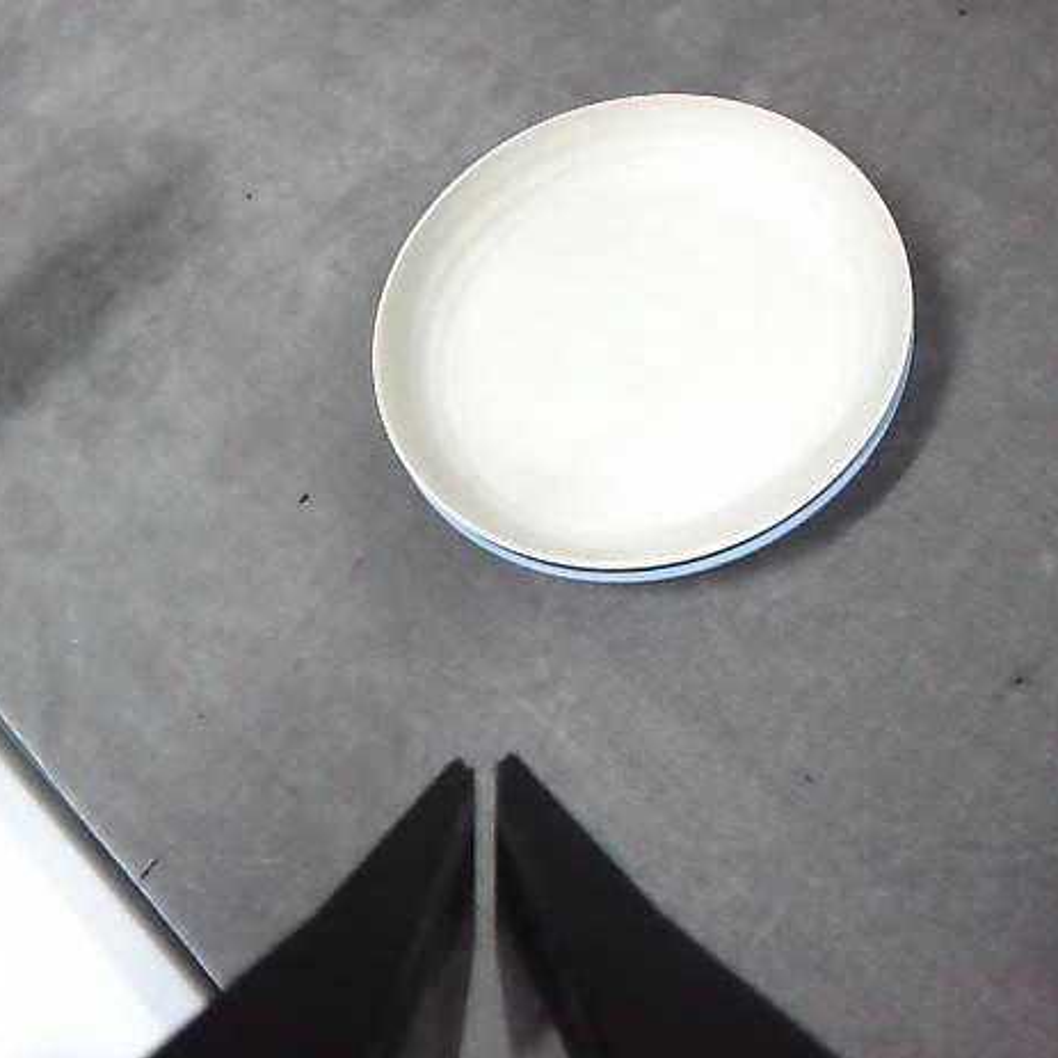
Determine whether the white plate at (647,318) is narrower than 4 in. no
distance from camera to the white plate at (647,318)? roughly 16 in
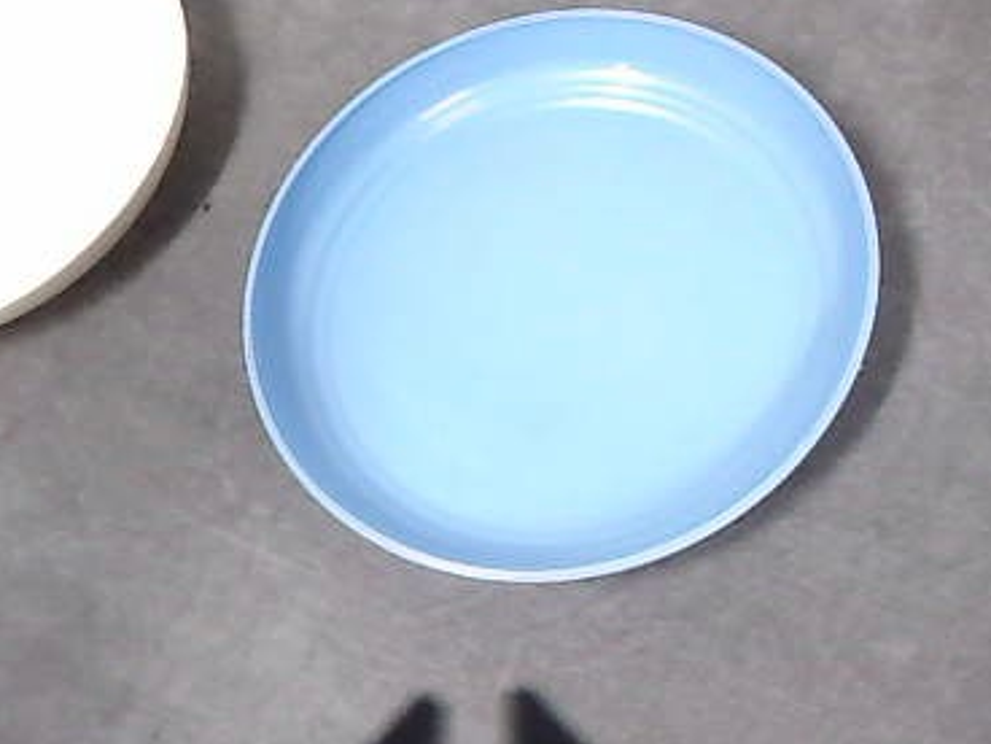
Determine whether the blue plate is narrower than 5 in. no
distance from camera to the blue plate? roughly 16 in
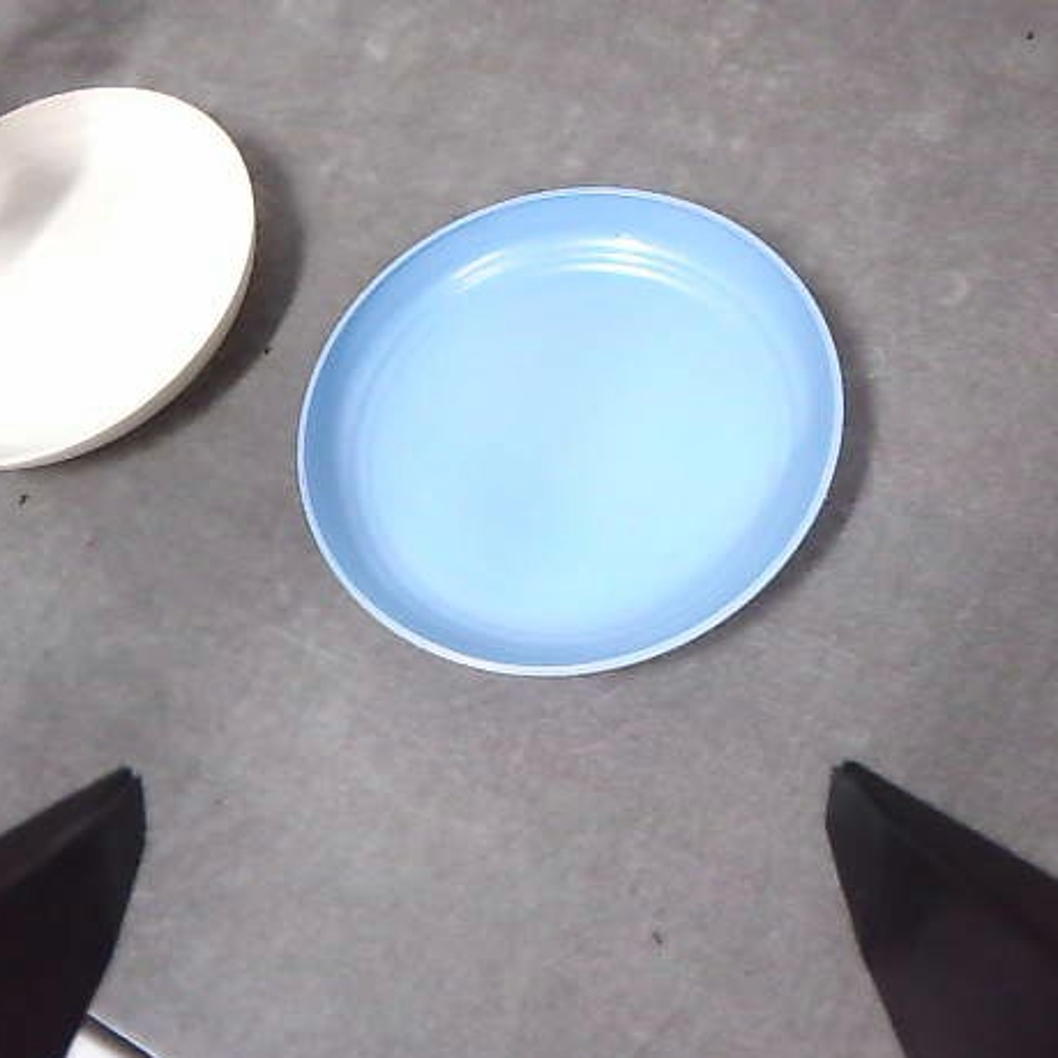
distance from camera to the white plate at (19,335)? roughly 19 in
